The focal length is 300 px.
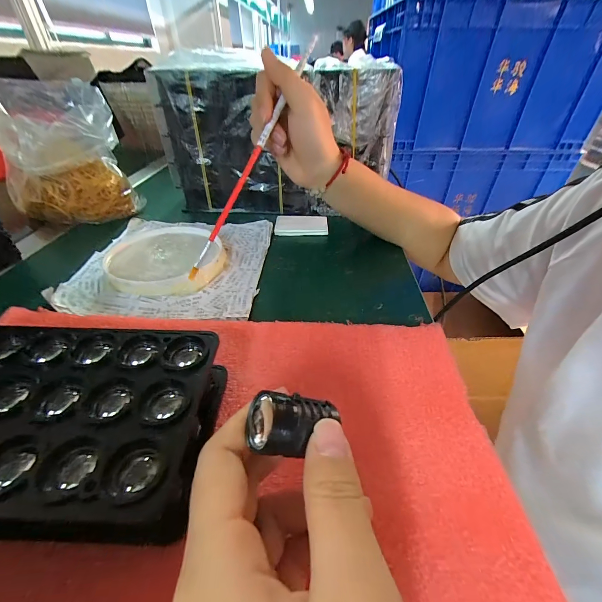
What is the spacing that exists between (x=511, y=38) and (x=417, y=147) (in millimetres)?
250

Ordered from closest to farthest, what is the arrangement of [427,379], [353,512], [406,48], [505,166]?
[353,512]
[427,379]
[406,48]
[505,166]

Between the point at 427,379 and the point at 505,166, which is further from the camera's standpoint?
the point at 505,166

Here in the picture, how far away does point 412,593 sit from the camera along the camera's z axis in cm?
12.4

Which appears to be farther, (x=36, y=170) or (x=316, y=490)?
(x=36, y=170)

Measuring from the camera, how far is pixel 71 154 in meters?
0.359

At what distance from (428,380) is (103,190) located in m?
0.453

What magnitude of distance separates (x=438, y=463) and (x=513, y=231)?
0.233m

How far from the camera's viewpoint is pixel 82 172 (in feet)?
1.287

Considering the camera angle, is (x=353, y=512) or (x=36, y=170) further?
(x=36, y=170)

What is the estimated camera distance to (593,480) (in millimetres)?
178

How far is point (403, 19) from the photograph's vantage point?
2.029 feet

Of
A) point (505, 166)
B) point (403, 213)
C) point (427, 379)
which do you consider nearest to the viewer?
point (427, 379)

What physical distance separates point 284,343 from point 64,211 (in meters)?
0.372

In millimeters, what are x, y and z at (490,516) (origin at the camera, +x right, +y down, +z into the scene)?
(91, 103, 142)

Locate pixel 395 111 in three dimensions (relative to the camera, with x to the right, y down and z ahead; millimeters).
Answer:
(117, -235, 369)

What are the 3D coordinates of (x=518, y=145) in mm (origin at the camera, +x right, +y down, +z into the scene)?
(545, -390, 744)

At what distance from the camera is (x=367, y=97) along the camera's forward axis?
358 millimetres

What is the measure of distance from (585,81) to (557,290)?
764 mm

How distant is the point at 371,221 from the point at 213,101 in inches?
9.62

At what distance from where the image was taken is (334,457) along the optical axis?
0.346 feet

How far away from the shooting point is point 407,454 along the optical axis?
16.6 centimetres

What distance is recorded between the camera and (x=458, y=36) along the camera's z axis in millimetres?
616
